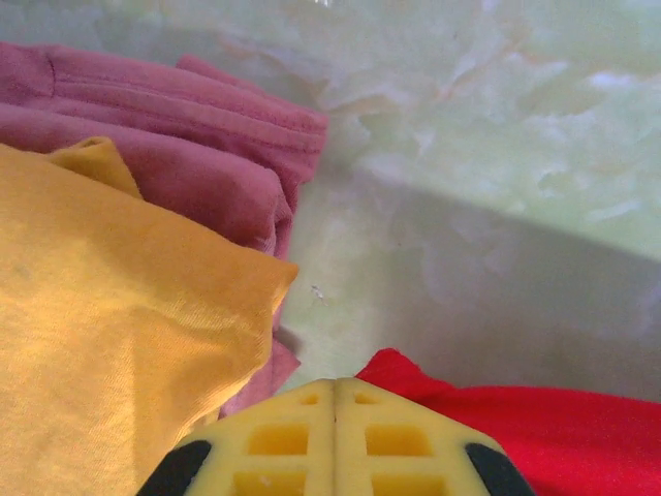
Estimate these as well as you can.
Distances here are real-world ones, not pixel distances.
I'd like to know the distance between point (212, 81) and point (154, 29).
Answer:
46mm
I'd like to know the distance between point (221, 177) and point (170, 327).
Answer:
45mm
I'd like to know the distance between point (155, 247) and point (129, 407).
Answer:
50mm
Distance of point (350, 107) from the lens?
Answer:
149mm
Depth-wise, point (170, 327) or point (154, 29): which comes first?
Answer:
Point (170, 327)
